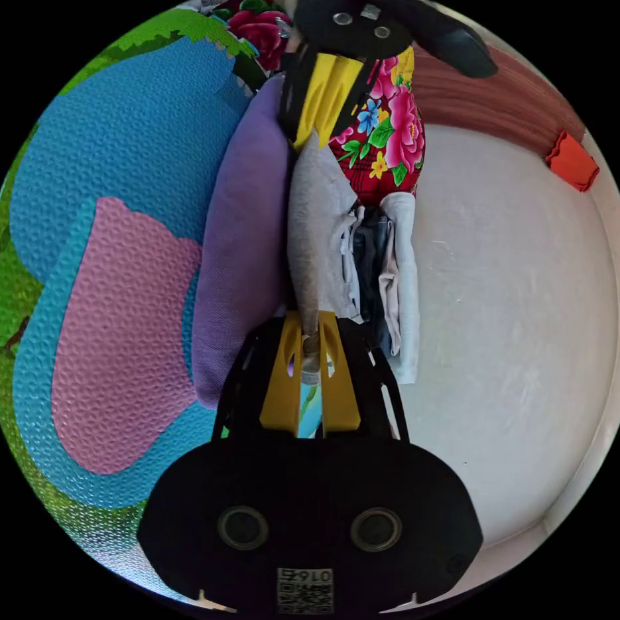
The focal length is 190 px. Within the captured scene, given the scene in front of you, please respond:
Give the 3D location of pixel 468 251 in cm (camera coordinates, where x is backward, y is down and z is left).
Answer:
(-70.9, -29.7, -79.9)

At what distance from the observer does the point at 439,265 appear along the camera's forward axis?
782 mm

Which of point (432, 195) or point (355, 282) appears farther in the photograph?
point (432, 195)

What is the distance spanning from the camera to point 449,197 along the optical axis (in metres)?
0.737

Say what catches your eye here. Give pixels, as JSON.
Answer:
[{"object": "purple garment", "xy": [246, 256]}, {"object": "gray t-shirt", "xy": [314, 221]}, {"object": "wooden band", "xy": [514, 103]}]

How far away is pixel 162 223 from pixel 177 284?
0.060 m

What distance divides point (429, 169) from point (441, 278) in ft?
2.190

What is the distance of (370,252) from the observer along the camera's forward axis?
0.448 meters

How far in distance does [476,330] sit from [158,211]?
1124mm

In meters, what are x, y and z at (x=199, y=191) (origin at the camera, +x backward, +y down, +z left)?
(-0.155, -0.126, 0.117)

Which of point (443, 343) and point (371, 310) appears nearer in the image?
point (371, 310)

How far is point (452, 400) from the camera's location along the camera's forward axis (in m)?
0.720

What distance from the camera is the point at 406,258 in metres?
0.437

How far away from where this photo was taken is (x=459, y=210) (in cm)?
71.6

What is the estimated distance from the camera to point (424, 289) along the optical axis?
818mm

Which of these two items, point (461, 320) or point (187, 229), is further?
point (461, 320)

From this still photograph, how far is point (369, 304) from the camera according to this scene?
488mm

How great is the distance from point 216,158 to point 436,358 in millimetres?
1049
